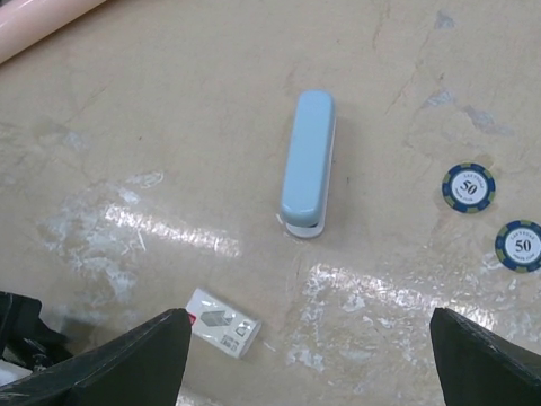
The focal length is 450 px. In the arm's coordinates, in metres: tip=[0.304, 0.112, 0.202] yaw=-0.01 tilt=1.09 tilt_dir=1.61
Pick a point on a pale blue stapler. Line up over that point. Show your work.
Pale blue stapler: at (306, 190)
Spot straight below the gripper: (336, 341)
Offset right in the image ~ -0.017 m
Offset up in the image ~ 0.100 m
Image right, in the arm's axes = (cos(yaw), sin(yaw)) = (cos(-0.01), sin(-0.01)) = (1.000, -0.010)
Image up, in the arm's axes = (-sin(yaw), cos(yaw)) = (0.010, 1.000)
Move = offset right * image right + offset up * image up = -0.017 * (1.000, -0.010) + 0.100 * (0.010, 1.000) = (-0.016, 0.100) m
New position = tip + move = (0.304, 0.112) + (-0.016, 0.100) = (0.288, 0.212) m
Length of the move = sqrt((-0.016)**2 + 0.100**2) = 0.101 m
Lined up to begin with (within 0.02 m)? 0.101 >= 0.02, so no
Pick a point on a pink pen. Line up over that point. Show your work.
Pink pen: at (40, 10)
Spot straight below the gripper: (336, 341)
Offset right in the image ~ -0.242 m
Offset up in the image ~ 0.272 m
Image right, in the arm's axes = (cos(yaw), sin(yaw)) = (cos(-0.01), sin(-0.01)) = (1.000, -0.010)
Image up, in the arm's axes = (-sin(yaw), cos(yaw)) = (0.010, 1.000)
Move = offset right * image right + offset up * image up = -0.242 * (1.000, -0.010) + 0.272 * (0.010, 1.000) = (-0.239, 0.274) m
New position = tip + move = (0.304, 0.112) + (-0.239, 0.274) = (0.065, 0.386) m
Length of the move = sqrt((-0.239)**2 + 0.274**2) = 0.364 m
Lined up to begin with (within 0.02 m)? 0.364 >= 0.02, so no
